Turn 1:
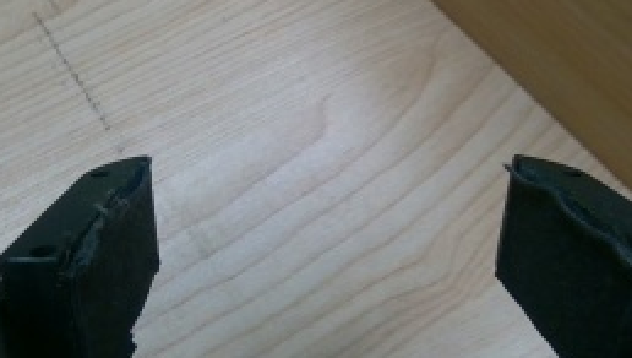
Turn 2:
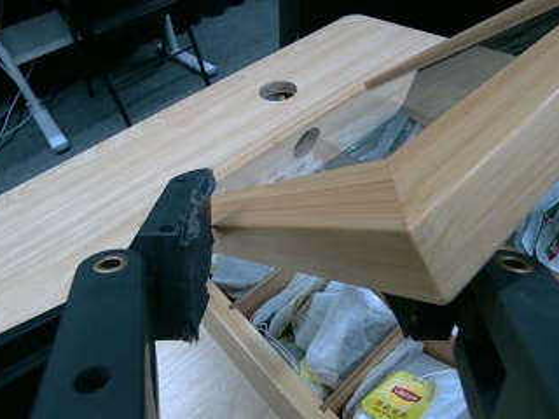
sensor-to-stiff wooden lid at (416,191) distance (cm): 7
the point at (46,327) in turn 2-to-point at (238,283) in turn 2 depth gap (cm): 16
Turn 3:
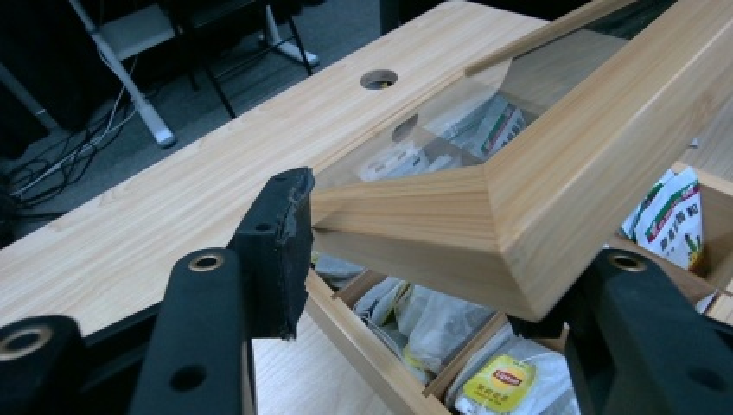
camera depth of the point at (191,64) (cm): 198
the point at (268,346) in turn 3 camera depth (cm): 27
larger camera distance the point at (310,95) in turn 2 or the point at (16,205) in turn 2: point at (310,95) in turn 2
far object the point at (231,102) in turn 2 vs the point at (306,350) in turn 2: point at (231,102) in turn 2
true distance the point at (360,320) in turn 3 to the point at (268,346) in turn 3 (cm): 11
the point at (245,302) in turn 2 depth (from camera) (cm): 21
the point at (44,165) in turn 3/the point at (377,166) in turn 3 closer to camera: point at (377,166) in turn 3
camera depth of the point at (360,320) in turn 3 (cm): 20
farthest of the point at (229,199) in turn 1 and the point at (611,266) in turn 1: point at (229,199) in turn 1
